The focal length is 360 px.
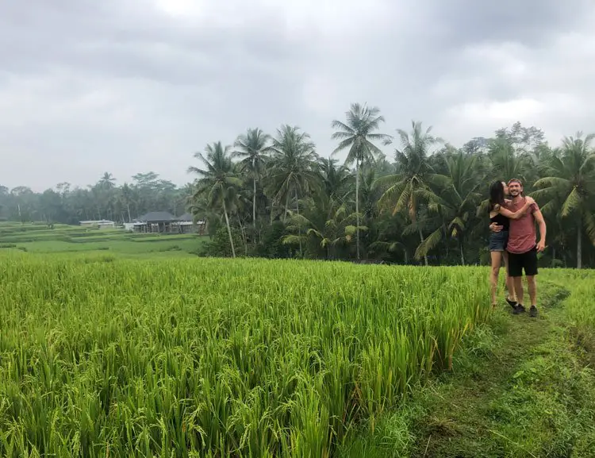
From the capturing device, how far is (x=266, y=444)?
179 cm

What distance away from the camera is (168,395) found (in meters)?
2.01

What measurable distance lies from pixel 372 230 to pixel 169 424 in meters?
23.4

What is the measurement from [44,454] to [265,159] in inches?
1094

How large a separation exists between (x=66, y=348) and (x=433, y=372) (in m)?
3.20

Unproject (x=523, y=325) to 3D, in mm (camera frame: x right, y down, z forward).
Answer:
(2505, 1070, 3947)

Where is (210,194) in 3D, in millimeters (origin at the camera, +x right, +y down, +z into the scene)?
(-5985, -2350, 24594)

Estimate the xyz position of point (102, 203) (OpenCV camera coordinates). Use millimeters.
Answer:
(-34272, -4467, 62812)

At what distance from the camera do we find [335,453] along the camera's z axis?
1.90 metres

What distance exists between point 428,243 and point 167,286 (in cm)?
1694

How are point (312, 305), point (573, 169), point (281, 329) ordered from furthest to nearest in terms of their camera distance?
point (573, 169) → point (312, 305) → point (281, 329)

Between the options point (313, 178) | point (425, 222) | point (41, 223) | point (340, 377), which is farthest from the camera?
point (41, 223)

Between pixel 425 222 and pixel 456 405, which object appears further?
pixel 425 222

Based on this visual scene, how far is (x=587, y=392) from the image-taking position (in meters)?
2.50

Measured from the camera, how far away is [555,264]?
18391mm

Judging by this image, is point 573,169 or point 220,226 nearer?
point 573,169

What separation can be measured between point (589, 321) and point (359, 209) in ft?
70.3

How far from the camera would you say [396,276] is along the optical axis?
6.41 m

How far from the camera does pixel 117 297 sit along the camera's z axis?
5.29m

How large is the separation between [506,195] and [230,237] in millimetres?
23436

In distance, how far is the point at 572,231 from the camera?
1845 cm

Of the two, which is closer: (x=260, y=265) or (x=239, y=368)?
(x=239, y=368)

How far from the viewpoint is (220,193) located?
25031mm
